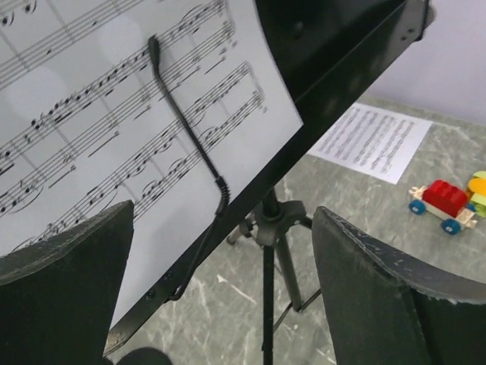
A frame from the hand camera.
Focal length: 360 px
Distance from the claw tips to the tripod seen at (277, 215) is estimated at 252 mm.
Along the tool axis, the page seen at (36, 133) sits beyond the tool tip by 20 mm.
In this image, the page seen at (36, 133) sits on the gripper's left.
